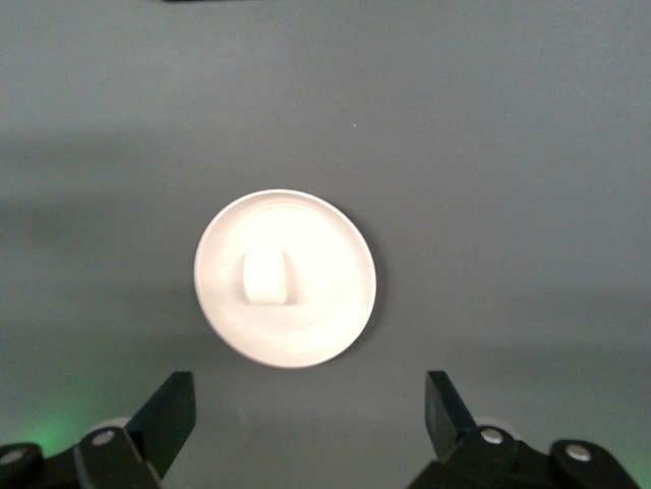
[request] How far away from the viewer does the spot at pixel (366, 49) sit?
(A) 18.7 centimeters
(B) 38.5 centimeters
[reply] (B)
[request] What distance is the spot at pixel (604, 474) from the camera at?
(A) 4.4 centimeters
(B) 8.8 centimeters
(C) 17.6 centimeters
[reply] (B)
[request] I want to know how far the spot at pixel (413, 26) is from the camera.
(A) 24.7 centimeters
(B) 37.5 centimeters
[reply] (B)
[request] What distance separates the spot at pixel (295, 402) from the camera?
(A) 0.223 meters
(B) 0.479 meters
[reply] (B)
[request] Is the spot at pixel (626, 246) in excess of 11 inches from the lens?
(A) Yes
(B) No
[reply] (A)
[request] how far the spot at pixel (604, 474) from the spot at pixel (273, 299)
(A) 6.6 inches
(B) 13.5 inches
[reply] (B)
